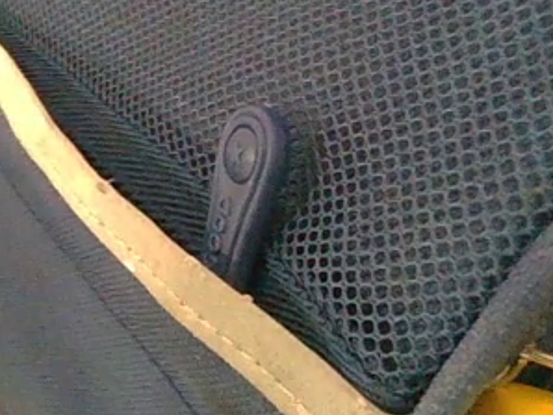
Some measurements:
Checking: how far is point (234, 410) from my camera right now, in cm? 9.7 centimeters
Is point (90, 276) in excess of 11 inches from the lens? nope
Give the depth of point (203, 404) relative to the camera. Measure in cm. 10.1 centimeters
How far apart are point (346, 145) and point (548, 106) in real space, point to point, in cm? 2.5 centimeters
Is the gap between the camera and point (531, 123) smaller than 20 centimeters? yep
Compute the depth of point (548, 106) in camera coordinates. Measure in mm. 82 millimeters
